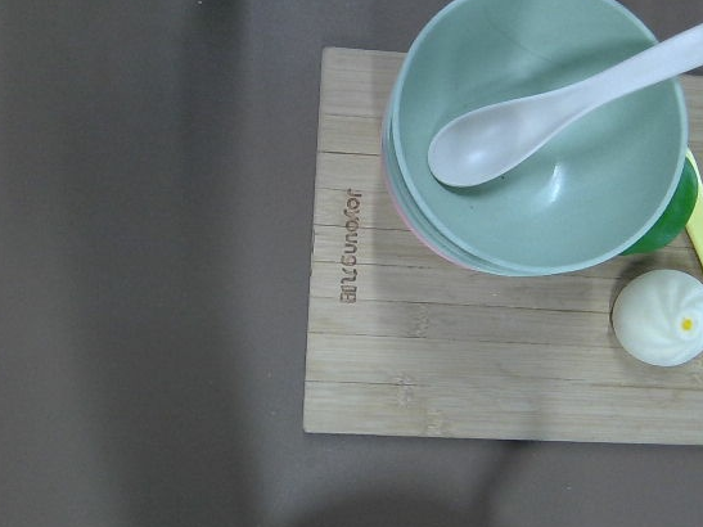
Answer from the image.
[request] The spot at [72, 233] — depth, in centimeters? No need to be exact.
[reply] Somewhere near 37 cm.
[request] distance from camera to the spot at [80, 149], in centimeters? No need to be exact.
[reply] The camera is 37 cm from the spot at [80, 149].
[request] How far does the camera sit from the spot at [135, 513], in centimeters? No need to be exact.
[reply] 38 cm, roughly.
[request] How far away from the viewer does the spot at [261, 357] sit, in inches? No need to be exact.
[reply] I'd estimate 15 in.
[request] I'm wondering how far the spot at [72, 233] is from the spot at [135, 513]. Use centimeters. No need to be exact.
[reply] Approximately 18 cm.
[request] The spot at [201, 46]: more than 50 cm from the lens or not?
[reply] no
